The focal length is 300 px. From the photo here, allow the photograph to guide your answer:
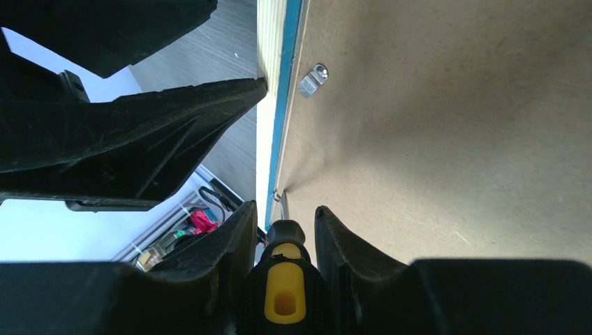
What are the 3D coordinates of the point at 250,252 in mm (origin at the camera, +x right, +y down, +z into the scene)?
(-18, 35, 128)

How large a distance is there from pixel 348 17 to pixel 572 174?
85 mm

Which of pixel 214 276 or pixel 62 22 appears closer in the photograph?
pixel 214 276

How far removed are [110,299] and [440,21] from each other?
3.90 inches

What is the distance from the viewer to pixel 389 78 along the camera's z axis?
111 millimetres

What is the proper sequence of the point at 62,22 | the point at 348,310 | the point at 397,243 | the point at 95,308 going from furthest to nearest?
the point at 397,243 > the point at 62,22 > the point at 348,310 > the point at 95,308

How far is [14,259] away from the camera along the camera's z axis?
55.1 cm

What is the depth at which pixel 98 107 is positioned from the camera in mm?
101

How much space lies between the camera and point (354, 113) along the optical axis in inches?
5.41

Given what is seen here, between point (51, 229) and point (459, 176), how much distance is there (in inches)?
28.02

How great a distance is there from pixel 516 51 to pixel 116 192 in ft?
0.474

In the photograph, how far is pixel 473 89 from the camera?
0.298ft

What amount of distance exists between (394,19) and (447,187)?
2.78 inches

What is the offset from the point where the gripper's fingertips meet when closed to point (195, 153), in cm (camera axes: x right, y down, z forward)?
(-4.7, -2.7, 0.6)

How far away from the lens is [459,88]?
94 mm

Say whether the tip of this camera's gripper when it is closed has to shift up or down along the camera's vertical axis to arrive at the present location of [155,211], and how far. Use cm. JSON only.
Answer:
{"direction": "down", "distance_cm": 8.2}

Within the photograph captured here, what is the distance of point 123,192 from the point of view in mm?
128

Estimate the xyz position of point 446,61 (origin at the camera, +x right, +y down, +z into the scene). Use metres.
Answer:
(0.047, -0.033, 0.092)

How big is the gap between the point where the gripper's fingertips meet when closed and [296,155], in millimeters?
67

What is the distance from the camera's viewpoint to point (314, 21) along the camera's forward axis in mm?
119

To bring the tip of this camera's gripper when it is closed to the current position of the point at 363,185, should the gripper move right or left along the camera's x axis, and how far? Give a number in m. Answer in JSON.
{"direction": "right", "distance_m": 0.044}

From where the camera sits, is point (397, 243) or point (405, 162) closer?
point (405, 162)

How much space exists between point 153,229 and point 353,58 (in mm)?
764

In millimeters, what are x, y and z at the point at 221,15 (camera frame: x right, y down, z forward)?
(-41, -91, 175)

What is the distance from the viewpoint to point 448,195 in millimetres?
128

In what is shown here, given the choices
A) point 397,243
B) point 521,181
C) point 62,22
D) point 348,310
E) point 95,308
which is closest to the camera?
point 95,308
